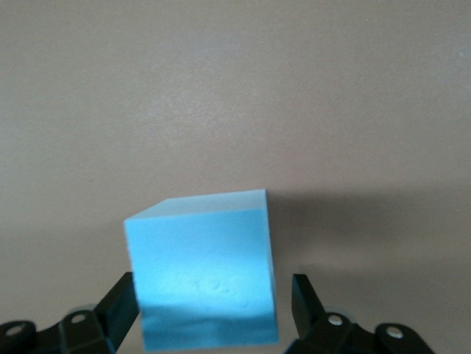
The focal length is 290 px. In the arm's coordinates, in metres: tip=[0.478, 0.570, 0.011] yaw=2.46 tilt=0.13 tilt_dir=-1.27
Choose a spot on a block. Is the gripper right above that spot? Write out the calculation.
Block: at (203, 280)
Going straight down, the gripper lands at: (218, 282)
Error right in the picture ≈ 0.000 m
Error up in the picture ≈ 0.018 m
Picture right, in the arm's axes = (cos(yaw), sin(yaw)) = (cos(2.46), sin(2.46)) = (-0.777, 0.630)
Picture up, in the arm's axes = (-sin(yaw), cos(yaw)) = (-0.630, -0.777)
Move = error right · picture right + error up · picture up = 0.000 · (-0.777, 0.630) + 0.018 · (-0.630, -0.777) = (-0.011, -0.014) m
New position = tip + move = (0.478, 0.570) + (-0.011, -0.014) = (0.467, 0.556) m
Distance to move = √((-0.011)² + (-0.014)²) = 0.018 m
Lined up (within 0.02 m)? 0.018 < 0.02, so yes
